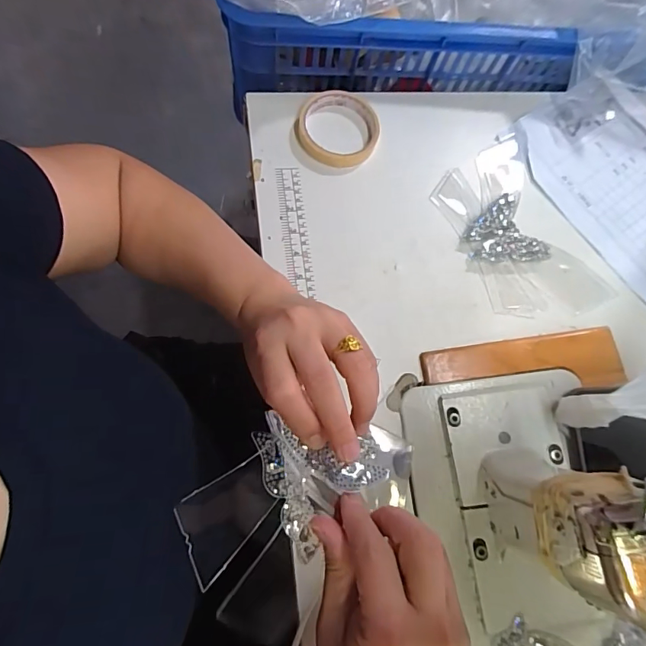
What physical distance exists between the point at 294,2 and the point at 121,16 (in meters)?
1.392

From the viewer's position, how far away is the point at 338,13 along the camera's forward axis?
44.9cm

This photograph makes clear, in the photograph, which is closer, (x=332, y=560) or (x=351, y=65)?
(x=332, y=560)

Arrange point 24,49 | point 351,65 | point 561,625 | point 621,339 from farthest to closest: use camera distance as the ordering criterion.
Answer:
point 24,49
point 351,65
point 621,339
point 561,625

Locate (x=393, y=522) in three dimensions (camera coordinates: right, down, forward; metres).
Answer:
(0.038, 0.107, 0.240)

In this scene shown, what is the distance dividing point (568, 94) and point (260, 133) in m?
0.383

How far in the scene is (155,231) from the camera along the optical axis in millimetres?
342

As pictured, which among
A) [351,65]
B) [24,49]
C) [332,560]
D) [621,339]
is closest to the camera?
[332,560]

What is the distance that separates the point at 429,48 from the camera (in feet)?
1.695

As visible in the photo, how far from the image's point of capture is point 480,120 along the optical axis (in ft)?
1.772

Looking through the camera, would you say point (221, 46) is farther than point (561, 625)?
Yes

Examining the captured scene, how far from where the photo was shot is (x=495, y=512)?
0.394m

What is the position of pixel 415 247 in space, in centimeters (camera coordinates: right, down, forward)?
(9.8, -8.0, 48.0)

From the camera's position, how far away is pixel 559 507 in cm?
27.6

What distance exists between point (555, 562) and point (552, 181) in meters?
0.419

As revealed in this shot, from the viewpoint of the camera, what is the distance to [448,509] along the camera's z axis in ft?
1.327

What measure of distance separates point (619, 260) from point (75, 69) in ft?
5.117

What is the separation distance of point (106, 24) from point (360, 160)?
1.407 meters

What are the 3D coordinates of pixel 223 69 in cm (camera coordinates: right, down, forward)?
(-30.2, -77.0, 136.4)

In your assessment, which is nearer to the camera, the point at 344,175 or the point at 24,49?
the point at 344,175

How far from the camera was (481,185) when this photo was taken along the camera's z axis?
1.646 feet

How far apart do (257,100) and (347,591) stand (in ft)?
1.601

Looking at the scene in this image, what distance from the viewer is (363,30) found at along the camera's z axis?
48.8 centimetres
